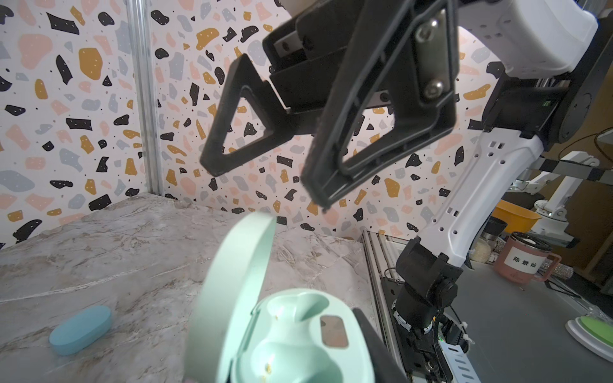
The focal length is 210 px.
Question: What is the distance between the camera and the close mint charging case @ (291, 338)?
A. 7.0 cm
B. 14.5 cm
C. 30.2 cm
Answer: A

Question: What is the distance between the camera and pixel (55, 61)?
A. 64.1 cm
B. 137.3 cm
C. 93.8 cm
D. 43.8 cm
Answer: D

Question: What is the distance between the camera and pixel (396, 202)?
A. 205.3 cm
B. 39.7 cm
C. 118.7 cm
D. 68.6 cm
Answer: D

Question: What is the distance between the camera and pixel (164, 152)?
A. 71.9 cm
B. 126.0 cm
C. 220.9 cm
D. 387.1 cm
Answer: A

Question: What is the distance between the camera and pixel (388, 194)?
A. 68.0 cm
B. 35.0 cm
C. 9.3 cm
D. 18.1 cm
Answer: A

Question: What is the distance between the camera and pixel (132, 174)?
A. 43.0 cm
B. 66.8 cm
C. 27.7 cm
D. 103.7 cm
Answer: B

